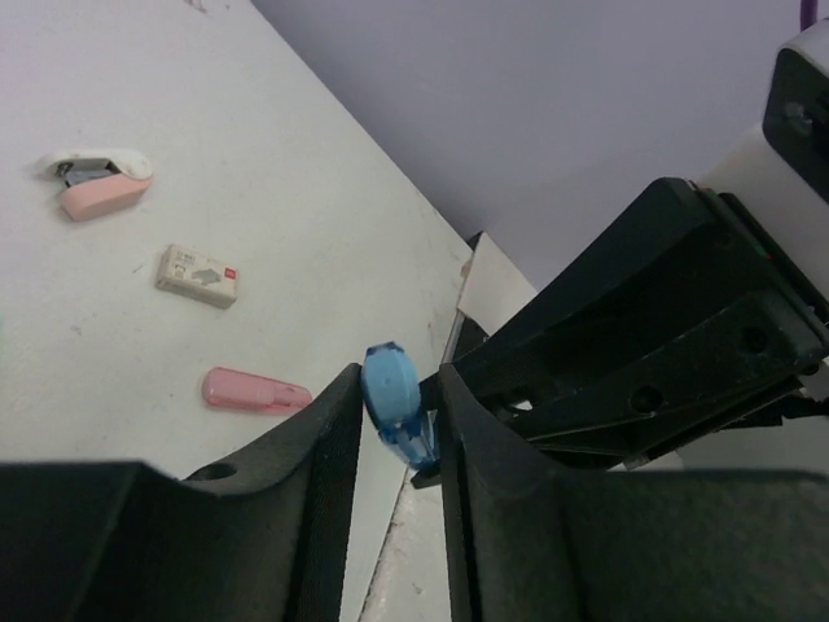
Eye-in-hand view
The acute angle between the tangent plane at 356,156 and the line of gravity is 90°.
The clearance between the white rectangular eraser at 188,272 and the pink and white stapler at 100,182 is 4 cm.
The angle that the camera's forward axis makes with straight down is 55°.
